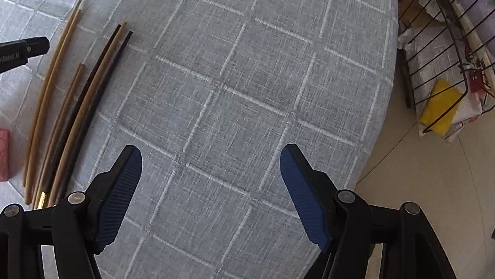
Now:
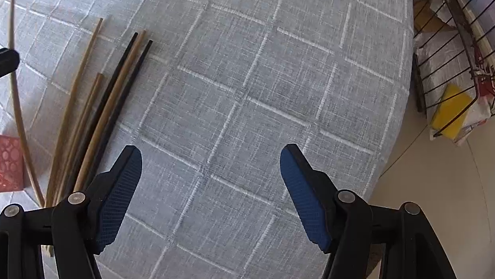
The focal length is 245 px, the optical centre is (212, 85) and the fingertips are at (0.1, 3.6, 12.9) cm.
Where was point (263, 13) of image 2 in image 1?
[242, 3]
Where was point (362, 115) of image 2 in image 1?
[342, 105]
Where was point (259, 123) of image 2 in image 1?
[235, 112]
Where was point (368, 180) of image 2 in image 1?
[349, 172]
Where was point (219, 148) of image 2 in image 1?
[195, 137]
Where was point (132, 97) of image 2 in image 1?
[112, 86]
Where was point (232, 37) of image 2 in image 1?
[210, 27]
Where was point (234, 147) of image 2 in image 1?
[210, 136]
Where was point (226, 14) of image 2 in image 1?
[205, 4]
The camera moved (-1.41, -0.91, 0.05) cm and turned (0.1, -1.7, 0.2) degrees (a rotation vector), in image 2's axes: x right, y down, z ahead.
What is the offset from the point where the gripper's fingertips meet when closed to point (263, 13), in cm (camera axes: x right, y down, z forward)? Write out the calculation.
Match in image 1: (242, 3)
Lens distortion: too large to triangulate
Depth ≈ 22.8 cm
Right of the camera ≈ 5.1 cm
Down from the camera ≈ -7.0 cm
From the fingertips = (right, down, depth) - fingertips = (5.1, -7.0, 22.8) - (0.1, 3.6, 12.9) = (5.0, -10.6, 9.9) cm
Between the fingers? no
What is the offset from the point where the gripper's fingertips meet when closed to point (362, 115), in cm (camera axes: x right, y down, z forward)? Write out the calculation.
Match in image 1: (342, 105)
Lens distortion: too large to triangulate
Depth ≈ 18.8 cm
Right of the camera ≈ 13.4 cm
Down from the camera ≈ 2.7 cm
From the fingertips = (right, down, depth) - fingertips = (13.4, 2.7, 18.8) - (0.1, 3.6, 12.9) = (13.3, -0.9, 5.9) cm
Between the fingers? no
